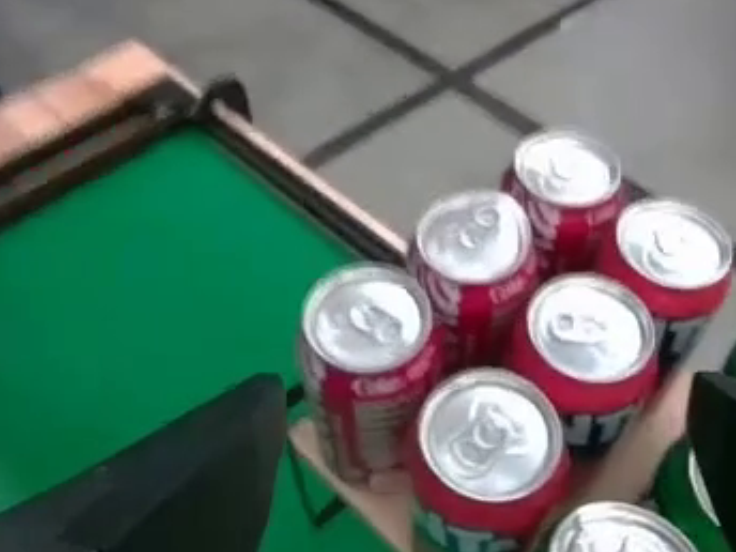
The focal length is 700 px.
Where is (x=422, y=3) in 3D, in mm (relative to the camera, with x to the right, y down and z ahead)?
(203, -981, 2506)

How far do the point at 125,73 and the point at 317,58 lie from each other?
1528 mm

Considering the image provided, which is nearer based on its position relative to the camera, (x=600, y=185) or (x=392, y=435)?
(x=392, y=435)

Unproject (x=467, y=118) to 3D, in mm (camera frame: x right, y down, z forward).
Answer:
(306, -476, 2096)

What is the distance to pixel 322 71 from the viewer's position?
2.269m

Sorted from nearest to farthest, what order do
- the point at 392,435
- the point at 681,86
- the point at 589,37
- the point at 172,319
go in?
the point at 392,435 < the point at 172,319 < the point at 681,86 < the point at 589,37

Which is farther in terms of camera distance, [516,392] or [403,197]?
[403,197]

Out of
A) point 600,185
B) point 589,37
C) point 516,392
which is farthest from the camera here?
point 589,37

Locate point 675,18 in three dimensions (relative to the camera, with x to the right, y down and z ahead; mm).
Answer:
(1088, -914, 2367)

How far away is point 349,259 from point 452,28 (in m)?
1.942

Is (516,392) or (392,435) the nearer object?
(516,392)

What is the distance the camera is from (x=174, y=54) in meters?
2.357

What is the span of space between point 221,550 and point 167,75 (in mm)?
827

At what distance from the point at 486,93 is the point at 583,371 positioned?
2.008m

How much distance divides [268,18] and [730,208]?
1651mm

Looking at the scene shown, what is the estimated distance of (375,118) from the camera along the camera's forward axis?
210.7 centimetres

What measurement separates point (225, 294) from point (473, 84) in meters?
1.730

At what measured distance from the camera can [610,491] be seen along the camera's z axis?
35.4 cm

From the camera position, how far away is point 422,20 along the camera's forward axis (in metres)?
2.438

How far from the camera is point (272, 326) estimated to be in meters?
0.625

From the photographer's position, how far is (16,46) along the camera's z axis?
2418mm

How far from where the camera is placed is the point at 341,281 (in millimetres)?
309

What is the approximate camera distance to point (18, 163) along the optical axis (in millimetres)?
761
